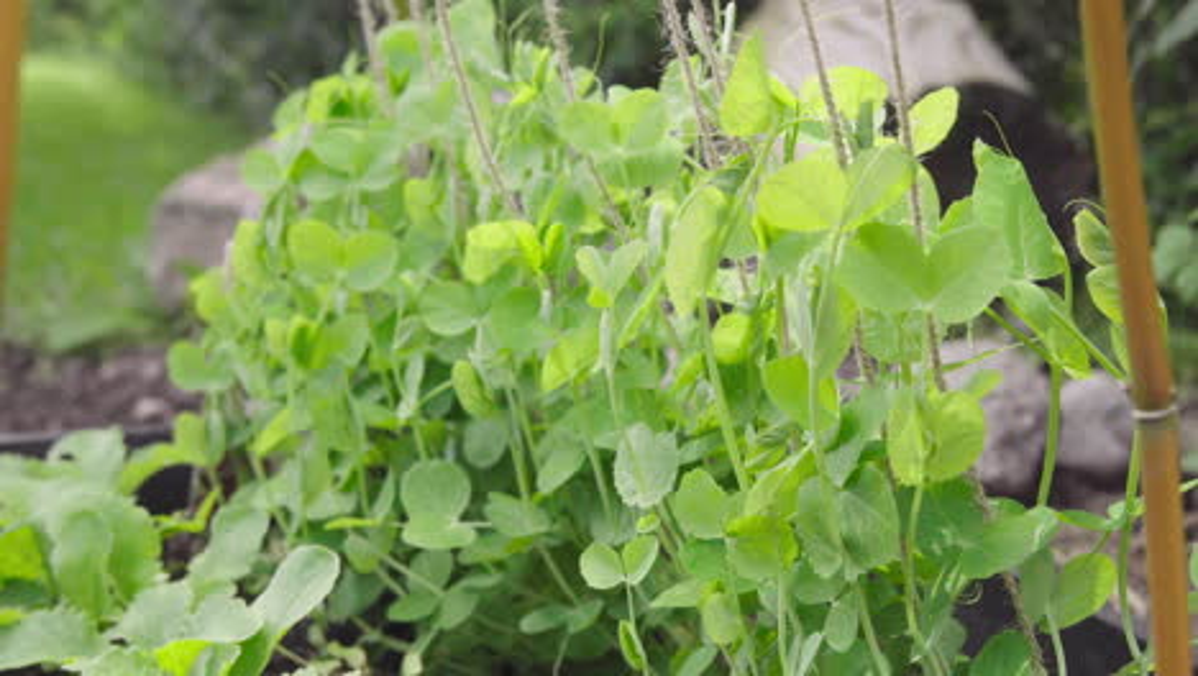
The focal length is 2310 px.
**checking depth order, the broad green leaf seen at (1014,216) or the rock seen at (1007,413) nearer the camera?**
broad green leaf

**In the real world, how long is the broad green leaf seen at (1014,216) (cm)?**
8.7

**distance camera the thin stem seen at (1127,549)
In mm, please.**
1368

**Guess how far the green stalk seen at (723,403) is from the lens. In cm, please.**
132.3

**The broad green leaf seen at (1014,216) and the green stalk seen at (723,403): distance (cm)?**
20.5

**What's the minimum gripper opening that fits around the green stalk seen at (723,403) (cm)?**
0.5

